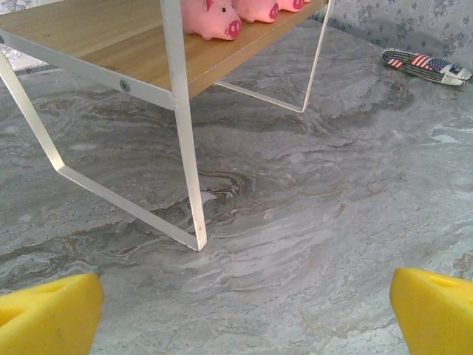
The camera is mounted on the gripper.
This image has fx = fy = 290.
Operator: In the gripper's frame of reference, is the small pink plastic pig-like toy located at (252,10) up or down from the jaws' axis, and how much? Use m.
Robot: 0.094m up.
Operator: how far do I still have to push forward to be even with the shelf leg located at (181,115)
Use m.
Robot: 0.098m.
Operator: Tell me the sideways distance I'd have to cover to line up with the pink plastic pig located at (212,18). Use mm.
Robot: 23mm left.
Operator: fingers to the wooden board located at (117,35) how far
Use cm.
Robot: 21.0cm.
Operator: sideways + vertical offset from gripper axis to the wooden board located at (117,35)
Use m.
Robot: 0.096m left, then 0.075m up.
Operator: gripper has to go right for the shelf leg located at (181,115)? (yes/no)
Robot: No.
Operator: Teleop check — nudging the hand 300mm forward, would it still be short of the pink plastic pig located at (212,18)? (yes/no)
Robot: No.
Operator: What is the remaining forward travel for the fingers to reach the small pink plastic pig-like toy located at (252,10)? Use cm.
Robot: 20.6cm.
